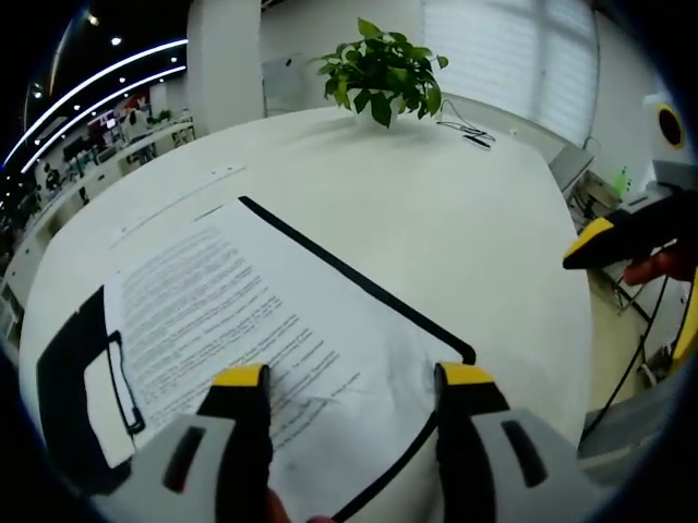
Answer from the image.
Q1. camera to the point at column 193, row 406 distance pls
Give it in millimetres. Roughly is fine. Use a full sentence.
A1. The depth at the point at column 193, row 406 is 93 mm.

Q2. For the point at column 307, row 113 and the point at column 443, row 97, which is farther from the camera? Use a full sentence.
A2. Comparing the point at column 307, row 113 with the point at column 443, row 97, the object at greater depth is the point at column 443, row 97.

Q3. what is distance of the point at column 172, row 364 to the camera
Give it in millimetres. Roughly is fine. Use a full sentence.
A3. The photo places the point at column 172, row 364 at a depth of 110 mm.

